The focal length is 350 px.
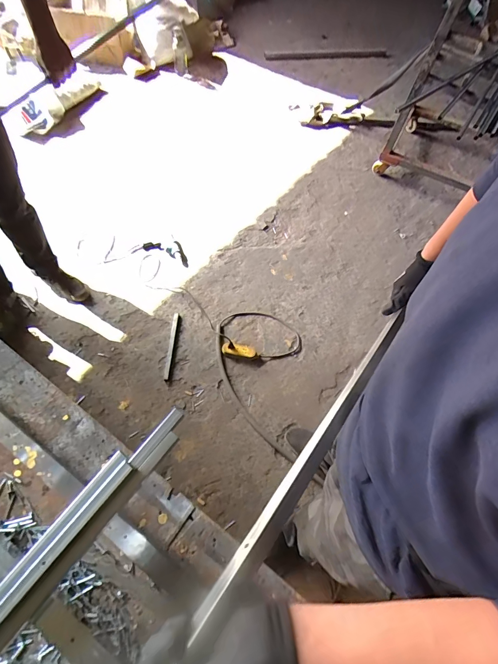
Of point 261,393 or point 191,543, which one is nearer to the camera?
point 191,543

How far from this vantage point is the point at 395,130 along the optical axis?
94.14 inches

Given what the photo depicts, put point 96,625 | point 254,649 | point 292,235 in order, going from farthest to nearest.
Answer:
point 292,235, point 96,625, point 254,649

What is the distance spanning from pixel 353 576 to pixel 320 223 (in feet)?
6.205

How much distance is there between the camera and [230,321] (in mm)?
1691

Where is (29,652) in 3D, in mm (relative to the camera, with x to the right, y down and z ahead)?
(-361, 527, 574)

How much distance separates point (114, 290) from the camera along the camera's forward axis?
1767mm

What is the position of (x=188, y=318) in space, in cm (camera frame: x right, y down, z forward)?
(-28.9, -6.5, 168.0)

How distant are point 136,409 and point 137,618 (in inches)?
35.83

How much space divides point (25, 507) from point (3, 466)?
3.76 inches

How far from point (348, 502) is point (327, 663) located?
28.6 centimetres

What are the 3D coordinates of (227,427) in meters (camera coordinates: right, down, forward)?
(-0.087, 0.398, 1.444)

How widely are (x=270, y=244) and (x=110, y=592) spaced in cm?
170.6

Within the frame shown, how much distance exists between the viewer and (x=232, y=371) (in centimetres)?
157.1

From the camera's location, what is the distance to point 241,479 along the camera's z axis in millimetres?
1358

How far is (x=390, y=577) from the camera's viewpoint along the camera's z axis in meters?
0.467

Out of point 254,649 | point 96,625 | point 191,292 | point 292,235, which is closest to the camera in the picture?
point 254,649

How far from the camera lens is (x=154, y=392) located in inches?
58.90

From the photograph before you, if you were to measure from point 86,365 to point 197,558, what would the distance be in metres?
1.123

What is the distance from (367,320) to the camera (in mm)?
1775

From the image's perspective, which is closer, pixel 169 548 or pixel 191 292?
pixel 169 548

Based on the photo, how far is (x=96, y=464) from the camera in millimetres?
716

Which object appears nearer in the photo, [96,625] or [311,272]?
[96,625]
